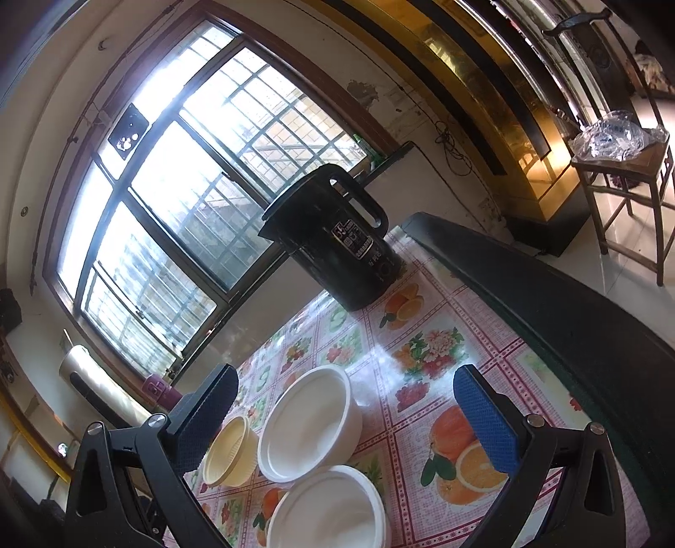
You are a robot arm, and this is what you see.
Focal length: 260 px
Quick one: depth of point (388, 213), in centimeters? 125.3cm.
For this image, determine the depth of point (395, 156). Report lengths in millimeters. 1150mm.
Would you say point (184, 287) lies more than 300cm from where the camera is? Nope.
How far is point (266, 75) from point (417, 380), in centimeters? 174.1cm.
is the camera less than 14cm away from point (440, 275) Nope.
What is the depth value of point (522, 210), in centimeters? 109.7cm.
